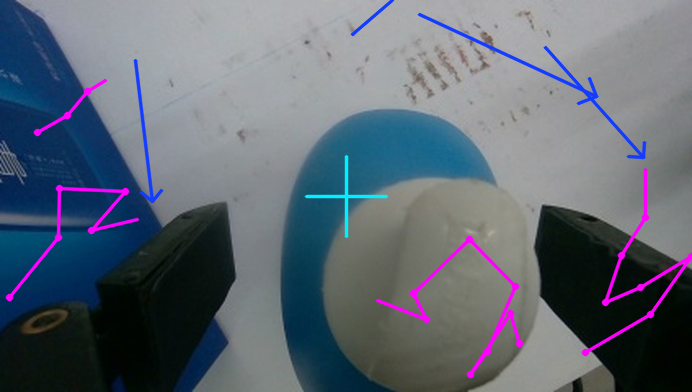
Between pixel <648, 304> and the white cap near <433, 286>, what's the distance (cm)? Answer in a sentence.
Pixel <648, 304> and the white cap near <433, 286> sit about 4.6 centimeters from each other.

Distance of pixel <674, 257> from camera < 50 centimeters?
Yes.

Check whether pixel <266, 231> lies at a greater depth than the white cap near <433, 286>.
Yes.

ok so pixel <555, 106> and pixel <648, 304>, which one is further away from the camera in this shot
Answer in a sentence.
Comparing pixel <648, 304> and pixel <555, 106>, the more distant object is pixel <555, 106>.

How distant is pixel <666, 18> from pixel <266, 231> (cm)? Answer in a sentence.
Going straight from pixel <266, 231> to pixel <666, 18> covers 31.8 centimeters.

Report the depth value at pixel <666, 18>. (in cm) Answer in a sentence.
From the viewpoint of this photo, pixel <666, 18> is 25.1 centimeters away.

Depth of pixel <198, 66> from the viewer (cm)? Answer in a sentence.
The photo places pixel <198, 66> at a depth of 23.5 centimeters.

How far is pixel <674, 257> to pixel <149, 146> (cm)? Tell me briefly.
Straight-line distance, pixel <674, 257> to pixel <149, 146>: 37.4 centimeters.

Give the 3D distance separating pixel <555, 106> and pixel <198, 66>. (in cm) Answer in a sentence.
The segment joining pixel <555, 106> and pixel <198, 66> has a length of 24.7 centimeters.

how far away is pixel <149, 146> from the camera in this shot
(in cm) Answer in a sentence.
The camera sees pixel <149, 146> at a depth of 23.4 centimeters.

